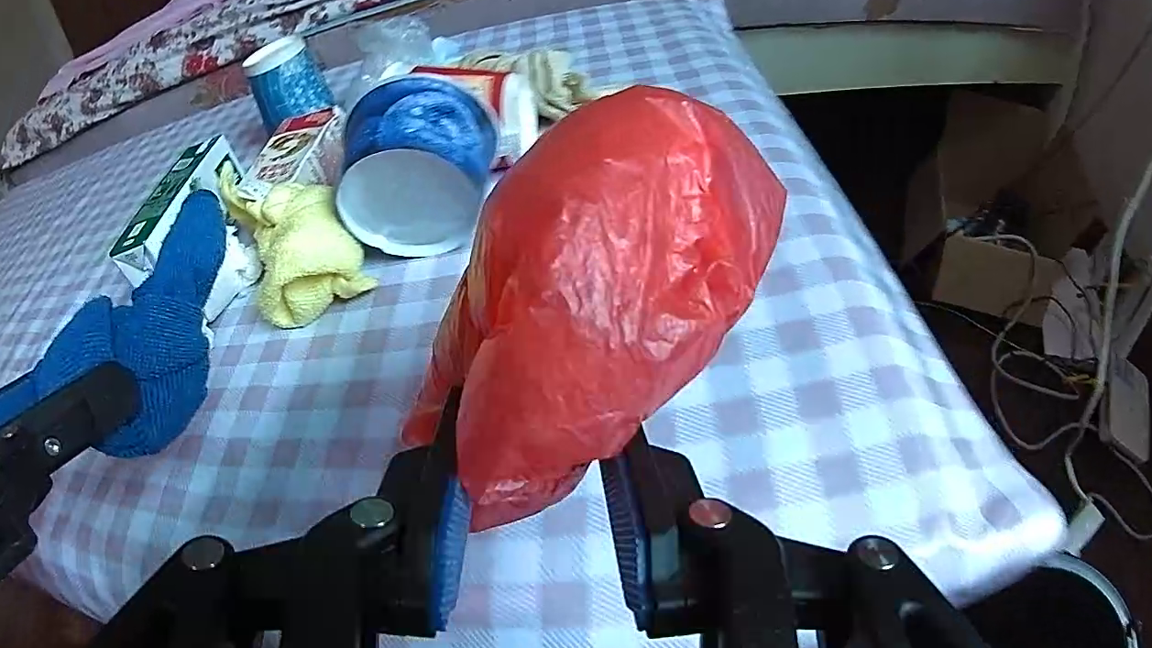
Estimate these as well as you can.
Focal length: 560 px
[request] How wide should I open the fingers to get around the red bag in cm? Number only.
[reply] 4.7
